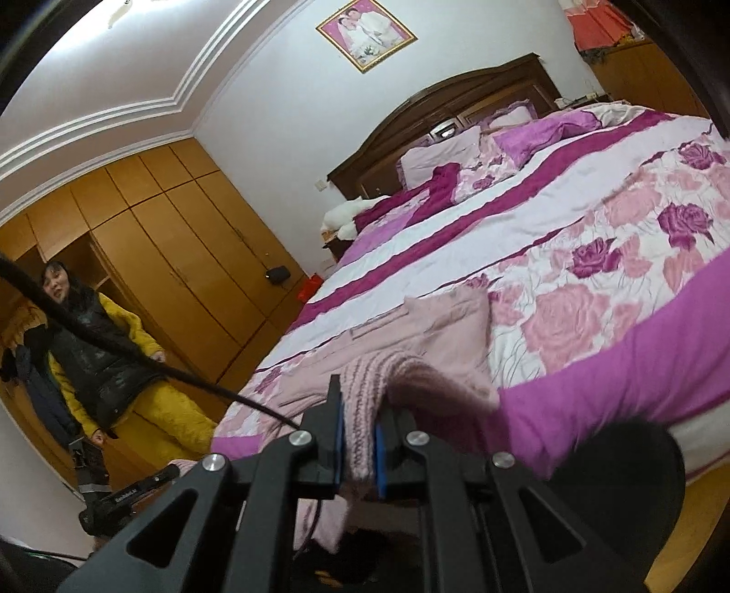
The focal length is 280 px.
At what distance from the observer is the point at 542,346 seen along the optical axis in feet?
0.86

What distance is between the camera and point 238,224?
2.47 metres

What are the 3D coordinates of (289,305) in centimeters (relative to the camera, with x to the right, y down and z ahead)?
(-60.3, -5.4, 264.9)

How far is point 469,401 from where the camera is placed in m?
0.15

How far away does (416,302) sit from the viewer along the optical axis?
1.629ft

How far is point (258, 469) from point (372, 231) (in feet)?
5.36

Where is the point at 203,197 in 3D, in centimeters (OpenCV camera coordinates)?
(-140.2, -108.1, 223.0)

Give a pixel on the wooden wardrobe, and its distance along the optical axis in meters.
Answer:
(183,274), 1.890 meters

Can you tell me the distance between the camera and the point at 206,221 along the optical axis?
2189 mm

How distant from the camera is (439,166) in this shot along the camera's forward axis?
5.133 ft

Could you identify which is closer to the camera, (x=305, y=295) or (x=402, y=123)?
(x=402, y=123)

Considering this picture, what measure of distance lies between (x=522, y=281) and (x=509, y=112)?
6.010 feet

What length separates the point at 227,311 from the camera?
6.957ft

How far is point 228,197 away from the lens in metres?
2.46

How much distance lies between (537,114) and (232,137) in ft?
8.92

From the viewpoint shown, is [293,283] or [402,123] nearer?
[402,123]

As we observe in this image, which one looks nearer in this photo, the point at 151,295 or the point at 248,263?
the point at 151,295

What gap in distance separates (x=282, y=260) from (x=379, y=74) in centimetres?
201.2

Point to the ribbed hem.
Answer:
[365, 392]
